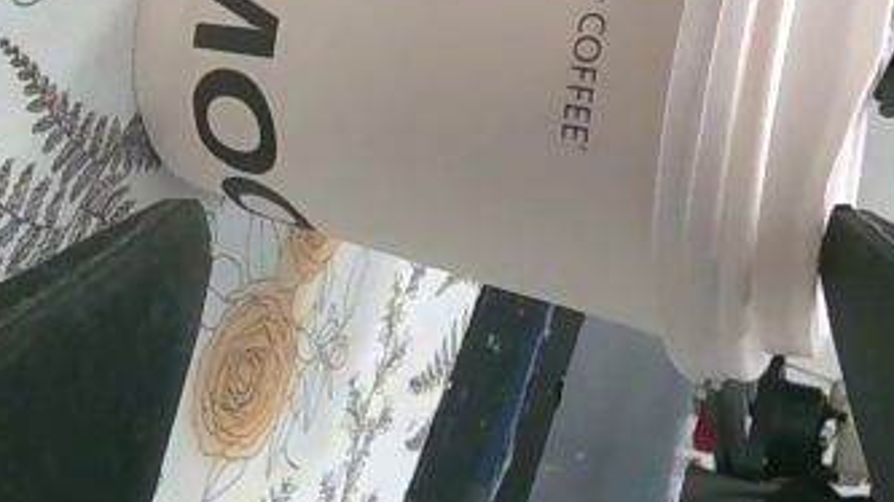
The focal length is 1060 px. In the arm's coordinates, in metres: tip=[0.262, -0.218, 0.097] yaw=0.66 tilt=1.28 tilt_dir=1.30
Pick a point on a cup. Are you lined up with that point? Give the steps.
Cup: pixel (511, 84)
Spot straight below the gripper: (514, 228)
Gap right in the image ≈ 0.009 m
Gap up in the image ≈ 0.018 m
Image right, in the arm's axes = (cos(yaw), sin(yaw)) = (cos(0.66), sin(0.66)) = (0.790, 0.613)
Image up, in the arm's axes = (-sin(yaw), cos(yaw)) = (-0.613, 0.790)
Move = gap right × image right + gap up × image up = 0.009 × (0.790, 0.613) + 0.018 × (-0.613, 0.790) = (-0.004, 0.020) m
New position = tip + move = (0.262, -0.218) + (-0.004, 0.020) = (0.258, -0.198) m
Length of the move = √((-0.004)² + 0.020²) = 0.02040 m
Lined up (within 0.02 m)? 0.02040 ≥ 0.02, so no
